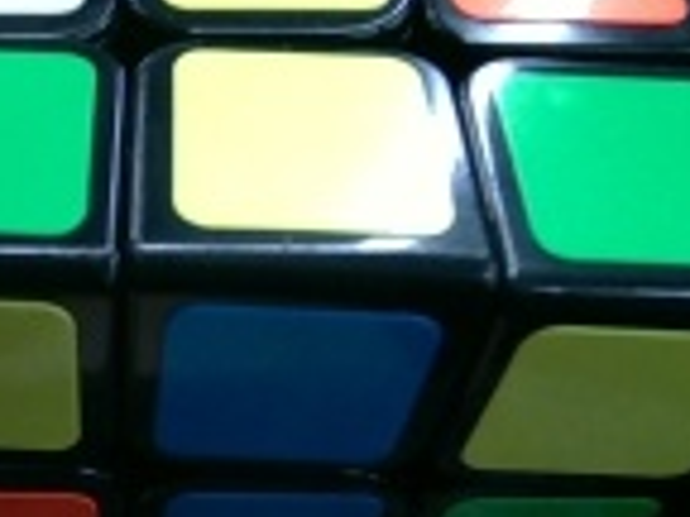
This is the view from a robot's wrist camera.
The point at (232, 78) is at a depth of 70 mm.
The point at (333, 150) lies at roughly 68 mm from the camera.
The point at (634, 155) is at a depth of 73 mm.
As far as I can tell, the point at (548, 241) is 67 mm from the camera.
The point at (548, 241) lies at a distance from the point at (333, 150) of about 14 mm.
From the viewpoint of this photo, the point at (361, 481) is 78 mm away.
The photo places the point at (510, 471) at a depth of 79 mm.
